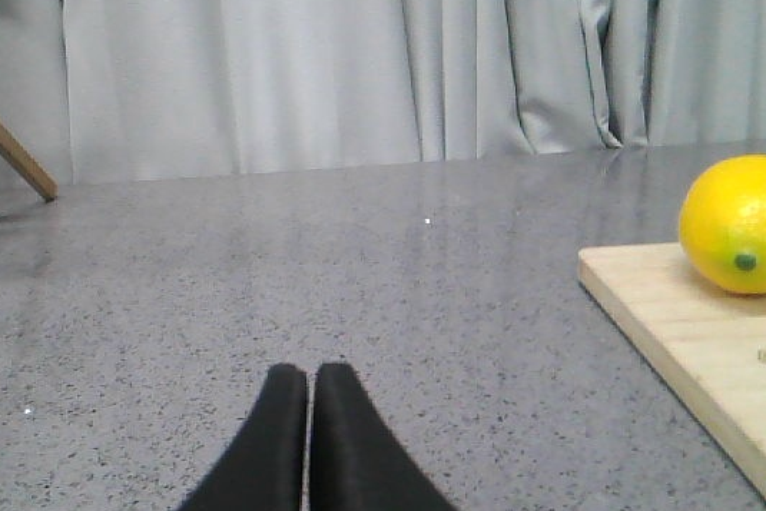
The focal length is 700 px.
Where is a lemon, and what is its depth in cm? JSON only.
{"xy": [729, 222], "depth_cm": 33.0}
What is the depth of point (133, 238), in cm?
57.5
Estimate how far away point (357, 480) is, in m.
0.076
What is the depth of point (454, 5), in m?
0.696
